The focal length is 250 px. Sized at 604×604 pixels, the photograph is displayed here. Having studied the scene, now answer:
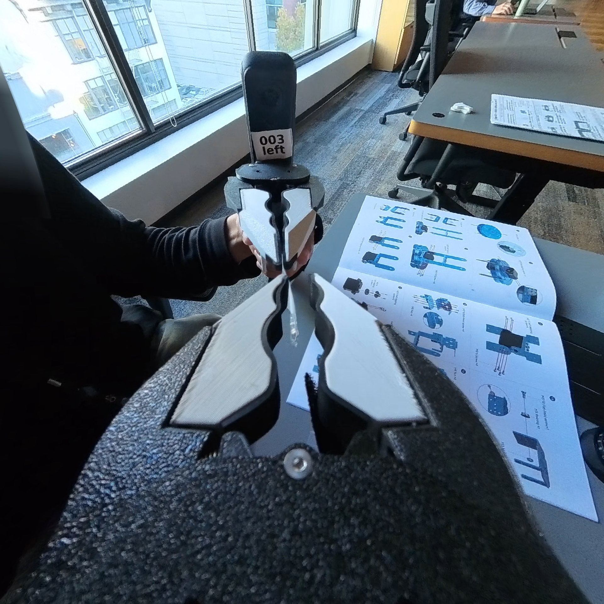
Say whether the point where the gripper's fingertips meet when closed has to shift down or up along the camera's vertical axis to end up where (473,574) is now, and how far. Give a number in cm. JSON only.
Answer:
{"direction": "down", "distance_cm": 5.6}

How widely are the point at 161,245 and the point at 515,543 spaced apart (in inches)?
16.92

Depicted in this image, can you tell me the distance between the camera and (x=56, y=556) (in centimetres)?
4.3

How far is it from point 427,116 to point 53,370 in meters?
0.981

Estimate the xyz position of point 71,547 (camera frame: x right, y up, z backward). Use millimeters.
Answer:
(-40, -43, -44)

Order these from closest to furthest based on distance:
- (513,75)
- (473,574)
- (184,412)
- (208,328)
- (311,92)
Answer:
(473,574) < (184,412) < (208,328) < (513,75) < (311,92)

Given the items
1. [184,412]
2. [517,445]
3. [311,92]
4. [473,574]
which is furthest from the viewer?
[311,92]

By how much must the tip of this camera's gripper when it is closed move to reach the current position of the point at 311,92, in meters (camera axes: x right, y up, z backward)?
(0.099, 2.131, -2.441)

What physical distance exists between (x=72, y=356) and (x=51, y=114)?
164.2 centimetres

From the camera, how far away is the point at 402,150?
2231 millimetres

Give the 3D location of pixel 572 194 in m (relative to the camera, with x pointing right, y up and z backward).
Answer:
(1.959, 0.778, -1.836)

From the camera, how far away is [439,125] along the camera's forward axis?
0.692 meters

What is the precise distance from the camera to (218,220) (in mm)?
338

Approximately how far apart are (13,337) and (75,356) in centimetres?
6.9

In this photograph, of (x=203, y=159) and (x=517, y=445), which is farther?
(x=203, y=159)

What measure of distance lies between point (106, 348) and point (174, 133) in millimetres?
1856

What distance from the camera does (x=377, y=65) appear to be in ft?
11.867

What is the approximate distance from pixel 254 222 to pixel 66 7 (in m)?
1.880

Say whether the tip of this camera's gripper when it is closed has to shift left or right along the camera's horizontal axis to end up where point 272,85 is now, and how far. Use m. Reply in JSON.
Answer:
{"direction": "left", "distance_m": 0.023}

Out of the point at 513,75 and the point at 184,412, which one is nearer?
the point at 184,412

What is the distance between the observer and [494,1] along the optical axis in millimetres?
2447

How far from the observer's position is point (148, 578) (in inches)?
1.50

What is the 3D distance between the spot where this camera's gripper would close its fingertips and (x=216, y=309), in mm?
1161

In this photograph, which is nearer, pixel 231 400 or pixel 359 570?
pixel 359 570

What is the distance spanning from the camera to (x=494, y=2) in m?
2.447

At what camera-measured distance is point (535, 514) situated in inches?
8.59

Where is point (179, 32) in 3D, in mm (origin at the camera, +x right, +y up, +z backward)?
(-766, 1687, -1585)
